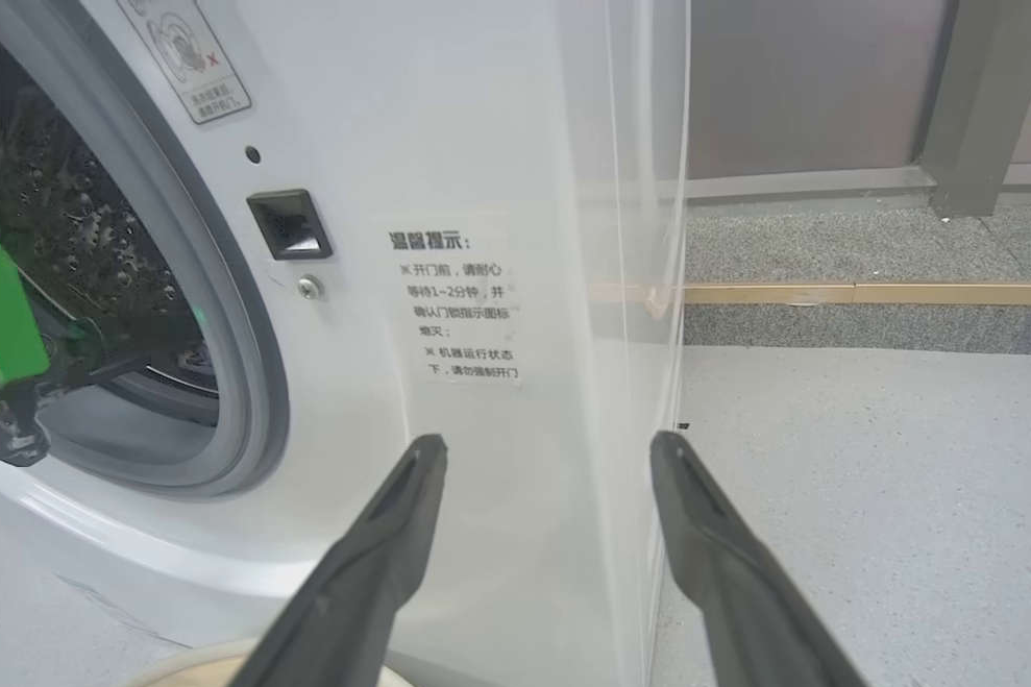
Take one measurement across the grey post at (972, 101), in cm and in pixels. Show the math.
Actual size ≈ 14.4 cm
Edges: (936, 92), (1026, 115)
Size in the image = √((1026 - 936)² + (115 - 92)²) = 93 px
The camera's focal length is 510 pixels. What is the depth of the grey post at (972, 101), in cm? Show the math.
Depth = focal length × actual size / size in the image = 510 × 14.4 / 93 = 79.0 cm
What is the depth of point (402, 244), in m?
0.138
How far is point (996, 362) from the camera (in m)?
0.764
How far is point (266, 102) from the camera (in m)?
0.142
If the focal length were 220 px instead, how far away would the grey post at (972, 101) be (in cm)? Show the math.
Depth = focal length × actual size / size in the image = 220 × 14.4 / 93 = 34.1 cm
